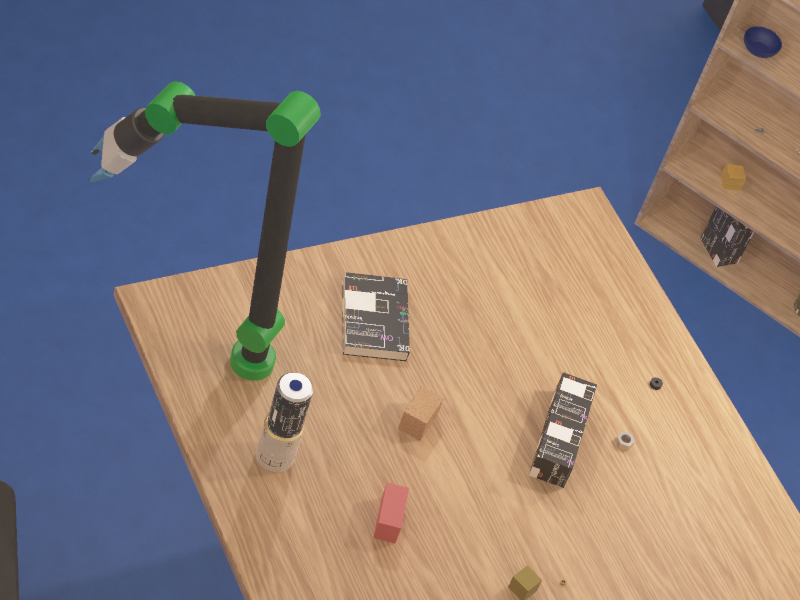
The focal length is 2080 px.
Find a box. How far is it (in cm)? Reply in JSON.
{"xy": [420, 413], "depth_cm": 396.4}
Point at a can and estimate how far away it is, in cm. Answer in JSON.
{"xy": [289, 406], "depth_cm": 372.0}
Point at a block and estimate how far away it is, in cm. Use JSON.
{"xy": [525, 583], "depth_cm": 379.6}
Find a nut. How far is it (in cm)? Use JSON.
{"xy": [627, 438], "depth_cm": 409.4}
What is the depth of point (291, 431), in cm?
378.1
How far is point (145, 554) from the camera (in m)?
4.71
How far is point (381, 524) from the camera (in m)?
3.80
